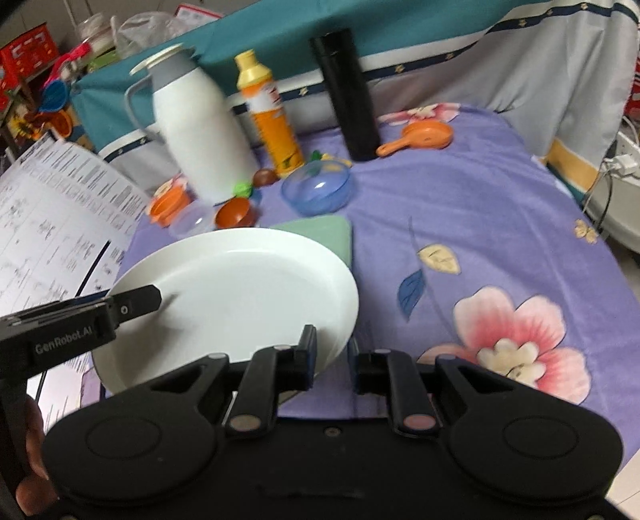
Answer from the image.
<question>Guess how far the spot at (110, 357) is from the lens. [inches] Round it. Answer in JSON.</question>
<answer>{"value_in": 5}</answer>
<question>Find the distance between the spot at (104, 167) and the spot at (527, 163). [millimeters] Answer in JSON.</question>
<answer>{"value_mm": 989}</answer>
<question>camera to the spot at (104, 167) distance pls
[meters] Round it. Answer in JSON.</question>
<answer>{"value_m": 0.62}</answer>
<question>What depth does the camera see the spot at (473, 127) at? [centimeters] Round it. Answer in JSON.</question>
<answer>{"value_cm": 47}</answer>
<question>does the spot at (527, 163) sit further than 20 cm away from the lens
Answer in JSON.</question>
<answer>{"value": true}</answer>
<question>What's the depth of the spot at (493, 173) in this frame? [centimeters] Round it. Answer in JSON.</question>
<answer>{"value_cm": 38}</answer>
